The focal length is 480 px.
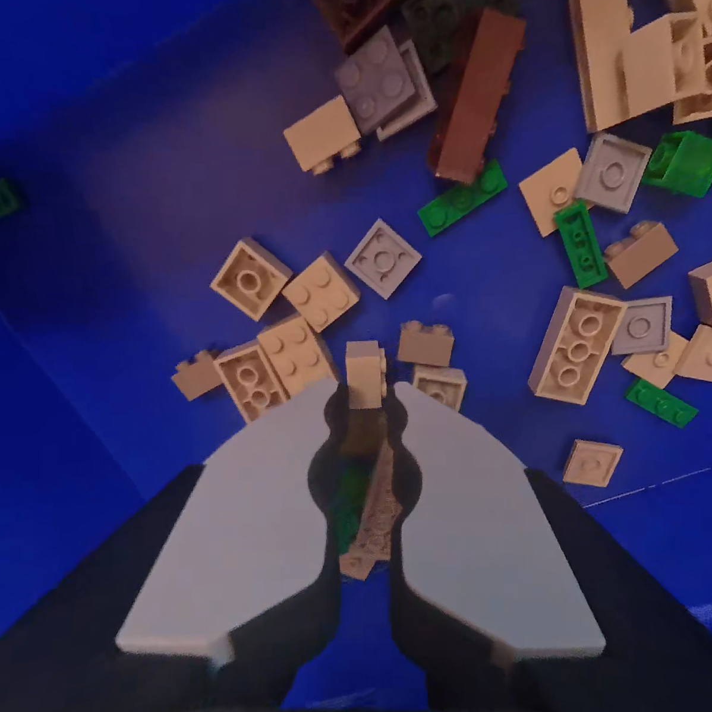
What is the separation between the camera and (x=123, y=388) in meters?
0.165

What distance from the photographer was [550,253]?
143mm

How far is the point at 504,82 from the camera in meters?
0.107

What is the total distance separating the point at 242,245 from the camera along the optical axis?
0.136 m

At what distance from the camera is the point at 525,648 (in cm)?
5.7

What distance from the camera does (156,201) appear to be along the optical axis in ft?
0.476

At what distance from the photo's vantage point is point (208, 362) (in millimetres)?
153

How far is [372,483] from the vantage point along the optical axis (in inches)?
6.33

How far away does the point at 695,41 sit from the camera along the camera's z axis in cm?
11.5
